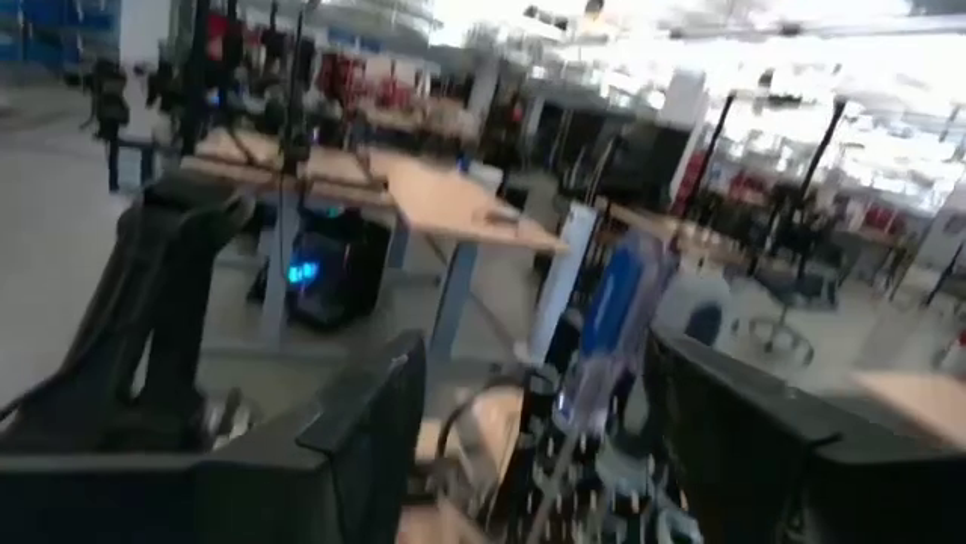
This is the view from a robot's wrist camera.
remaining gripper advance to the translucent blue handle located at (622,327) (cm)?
11.8
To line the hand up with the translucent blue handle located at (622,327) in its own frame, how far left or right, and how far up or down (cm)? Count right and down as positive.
+5.9, +5.5
